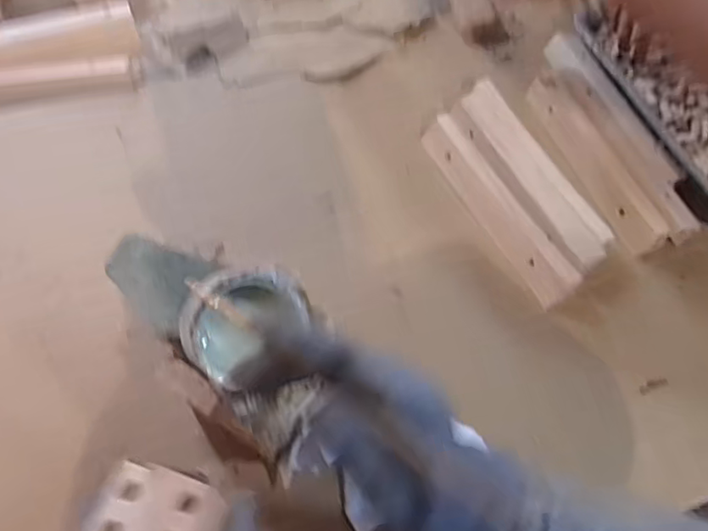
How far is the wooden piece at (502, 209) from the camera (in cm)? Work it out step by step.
Edges: (426, 130), (565, 300)
True size ≈ 24.7 cm
Size in the image = sqrt((565 - 426)^2 + (300 - 130)^2) = 220 px
Focal length ≈ 610 px
Distance from the camera = focal length * true size / size in the image = 610 * 24.7 / 220 = 68.5 cm
